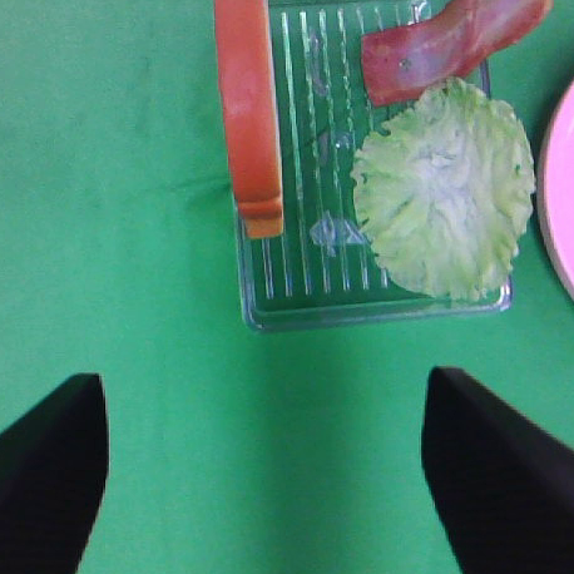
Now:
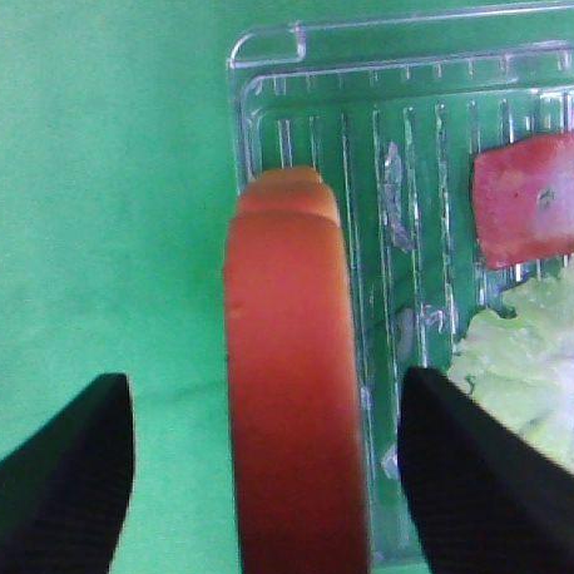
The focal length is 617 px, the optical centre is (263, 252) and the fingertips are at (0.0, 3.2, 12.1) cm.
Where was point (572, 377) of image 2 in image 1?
[426, 170]
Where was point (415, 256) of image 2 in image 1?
[328, 100]
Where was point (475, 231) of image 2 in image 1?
[364, 84]
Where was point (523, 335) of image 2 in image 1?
[396, 146]
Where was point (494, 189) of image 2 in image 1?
[373, 56]
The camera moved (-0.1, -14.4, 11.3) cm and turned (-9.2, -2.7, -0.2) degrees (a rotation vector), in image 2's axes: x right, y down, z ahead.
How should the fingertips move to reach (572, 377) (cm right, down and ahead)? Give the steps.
Match in image 1: (426, 170)
Lens distortion: small
Without the rotation = (426, 170) rotated by (9.2, 2.7, 0.2) degrees = (464, 65)
Shift in y = 65 - 377 = -312 px
Pixels from centre = 65 - 252 = -187 px
Depth = (focal length × move down - pixels from centre × move ahead) / shift = (617 × (-14.4) - (-187) × 11.3) / (-312) = (-8884.8 - (-2113.1)) / (-312) = -6771.7 / (-312) = 21.7 cm
Right of the camera ≈ 10.7 cm
Down from the camera ≈ 4.4 cm
From the fingertips = (right, down, depth) - fingertips = (10.7, 4.4, 21.7) - (0.0, 3.2, 12.1) = (10.7, 1.2, 9.6) cm
If I closed now, would that point be between the fingertips? no
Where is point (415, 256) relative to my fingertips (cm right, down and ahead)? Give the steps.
Match in image 1: (328, 100)
Lens distortion: small
Without the rotation = (328, 100) rotated by (9.2, 2.7, 0.2) degrees = (363, -11)
Shift in y = -11 - 256 = -267 px
Pixels from centre = -11 - 252 = -263 px
Depth = (focal length × move down - pixels from centre × move ahead) / shift = (617 × (-14.4) - (-263) × 11.3) / (-267) = (-8884.8 - (-2971.9)) / (-267) = -5912.9 / (-267) = 22.1 cm
Right of the camera = (x - centre x) × depth / focal length = (415 - 263) × 22.1 / 617 = 5.4 cm
Down from the camera = (y - centre y) × depth / focal length = (256 - 252) × 22.1 / 617 = 0.1 cm
From the fingertips = (right, down, depth) - fingertips = (5.4, 0.1, 22.1) - (0.0, 3.2, 12.1) = (5.4, -3.1, 10.0) cm
If I closed now, would that point be between the fingertips? no
